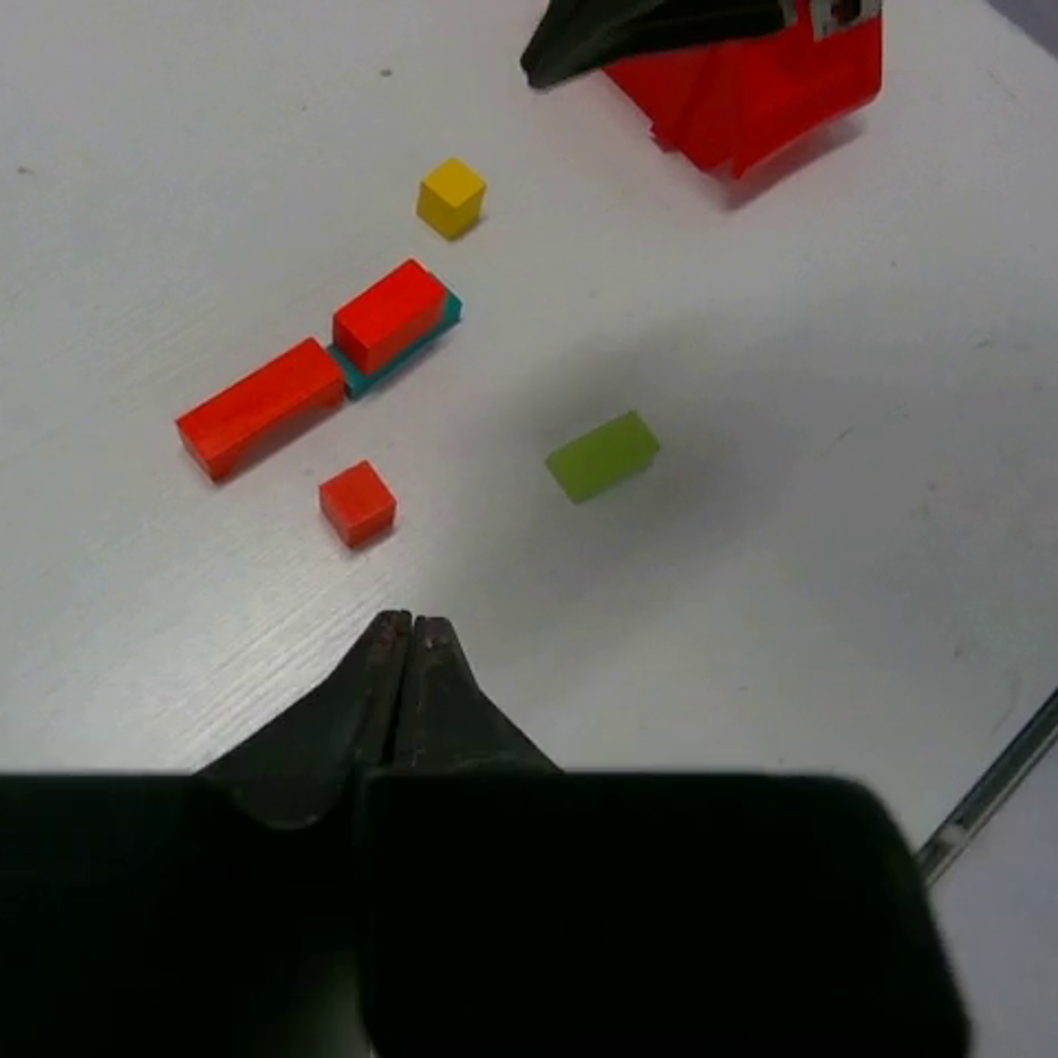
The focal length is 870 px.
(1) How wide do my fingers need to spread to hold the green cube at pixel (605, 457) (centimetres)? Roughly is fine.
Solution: 3
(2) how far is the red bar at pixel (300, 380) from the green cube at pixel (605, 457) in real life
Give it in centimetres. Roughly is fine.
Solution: 15
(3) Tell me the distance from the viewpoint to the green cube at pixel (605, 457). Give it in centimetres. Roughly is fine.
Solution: 42
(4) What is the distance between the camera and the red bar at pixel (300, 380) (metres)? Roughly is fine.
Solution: 0.39
